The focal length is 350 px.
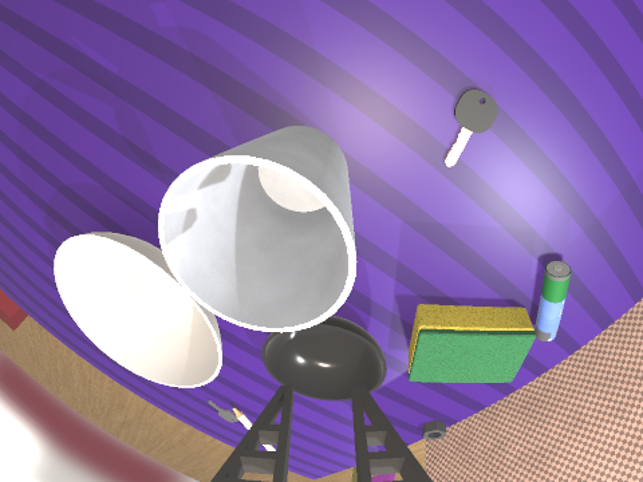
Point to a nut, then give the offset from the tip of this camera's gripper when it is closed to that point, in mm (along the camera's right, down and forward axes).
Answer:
[434,427], offset (131, 163, 234)

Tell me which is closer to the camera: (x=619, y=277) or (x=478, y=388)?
(x=619, y=277)

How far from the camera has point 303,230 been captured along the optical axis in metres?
0.22

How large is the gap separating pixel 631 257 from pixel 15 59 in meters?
0.57

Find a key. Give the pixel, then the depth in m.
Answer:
(472, 119), 0.186 m

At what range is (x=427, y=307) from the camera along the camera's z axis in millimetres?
263

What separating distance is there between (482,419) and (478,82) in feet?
2.37

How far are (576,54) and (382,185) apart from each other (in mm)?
155

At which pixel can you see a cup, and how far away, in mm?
[264, 230], 216 mm

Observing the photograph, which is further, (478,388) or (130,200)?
(478,388)

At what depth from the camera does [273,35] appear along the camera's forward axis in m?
0.18

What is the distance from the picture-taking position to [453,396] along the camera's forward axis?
1.085ft

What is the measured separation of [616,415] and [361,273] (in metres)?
0.54

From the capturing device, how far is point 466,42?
0.541 ft

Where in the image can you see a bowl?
(326, 359)

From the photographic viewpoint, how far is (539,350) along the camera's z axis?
278 mm

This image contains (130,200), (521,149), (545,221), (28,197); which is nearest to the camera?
(521,149)

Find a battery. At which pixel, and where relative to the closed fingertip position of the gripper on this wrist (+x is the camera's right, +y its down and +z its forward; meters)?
[552, 300], offset (0.175, -0.009, 0.104)

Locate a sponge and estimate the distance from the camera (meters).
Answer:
(469, 343), 0.239 meters

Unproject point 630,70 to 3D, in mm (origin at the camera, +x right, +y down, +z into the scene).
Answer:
(199, -110, 144)

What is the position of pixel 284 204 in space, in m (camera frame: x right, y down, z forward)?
(-0.025, -0.025, 0.237)

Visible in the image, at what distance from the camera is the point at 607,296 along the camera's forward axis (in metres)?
0.23

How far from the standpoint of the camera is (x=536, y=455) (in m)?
0.47
